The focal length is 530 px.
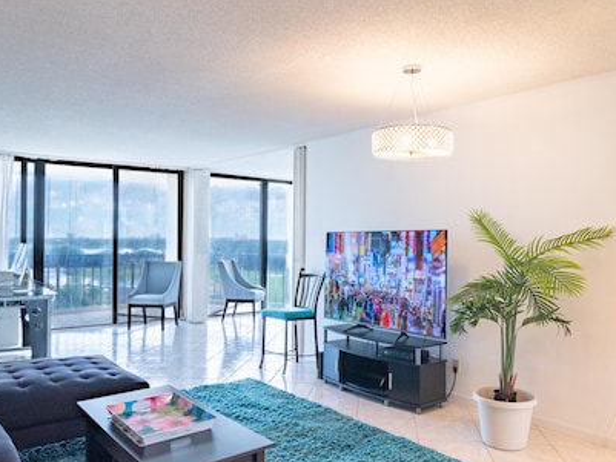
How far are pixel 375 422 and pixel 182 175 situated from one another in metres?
5.70

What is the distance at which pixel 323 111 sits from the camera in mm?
4386

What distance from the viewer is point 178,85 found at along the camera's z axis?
375 centimetres

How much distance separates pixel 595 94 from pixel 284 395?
3127mm

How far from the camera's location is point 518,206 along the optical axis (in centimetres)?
371

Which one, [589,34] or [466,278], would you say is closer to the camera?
[589,34]

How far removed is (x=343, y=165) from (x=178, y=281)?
141 inches

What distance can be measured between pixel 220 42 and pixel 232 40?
75 millimetres

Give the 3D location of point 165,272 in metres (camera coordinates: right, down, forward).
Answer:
(-2.05, 0.60, 7.74)

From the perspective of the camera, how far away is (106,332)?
7.12m

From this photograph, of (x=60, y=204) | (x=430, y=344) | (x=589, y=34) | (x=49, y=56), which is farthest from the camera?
(x=60, y=204)

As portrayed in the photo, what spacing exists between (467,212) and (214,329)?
4.48m

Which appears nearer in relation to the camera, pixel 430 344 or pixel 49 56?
pixel 49 56

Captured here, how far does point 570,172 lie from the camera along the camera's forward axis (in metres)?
3.43

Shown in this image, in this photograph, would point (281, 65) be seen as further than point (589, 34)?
Yes

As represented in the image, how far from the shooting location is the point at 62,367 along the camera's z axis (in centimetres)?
344

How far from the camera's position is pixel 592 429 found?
3.28m

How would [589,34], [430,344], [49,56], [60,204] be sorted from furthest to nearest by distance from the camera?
[60,204] > [430,344] > [49,56] > [589,34]

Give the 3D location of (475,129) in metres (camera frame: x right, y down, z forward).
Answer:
(1.29, -0.78, 4.01)

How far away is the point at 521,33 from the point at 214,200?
6.39 meters

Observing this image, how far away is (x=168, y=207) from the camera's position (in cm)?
832

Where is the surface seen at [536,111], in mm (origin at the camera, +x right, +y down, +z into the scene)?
(1599, -835, 3618)

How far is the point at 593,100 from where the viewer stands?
3.31 meters
